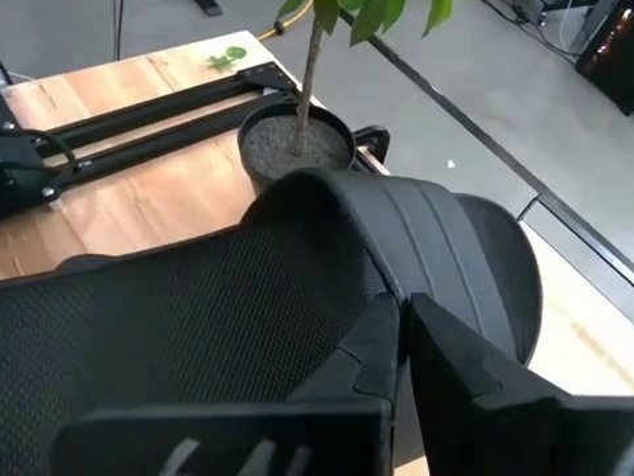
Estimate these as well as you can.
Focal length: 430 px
Q1. The spot at pixel x=581, y=128 — depth?
A1. Roughly 209cm.

Q2. Which is closest to the camera between the spot at pixel x=521, y=78 and the spot at pixel x=449, y=369?
A2. The spot at pixel x=449, y=369.

Q3. What's the distance to the spot at pixel x=579, y=110 from the camera position?
A3. Roughly 218cm.

Q4. distance from camera to the spot at pixel x=436, y=364?
A4. Roughly 7cm.

Q5. What's the range from the camera to the spot at pixel x=499, y=70?
A5. Roughly 228cm.

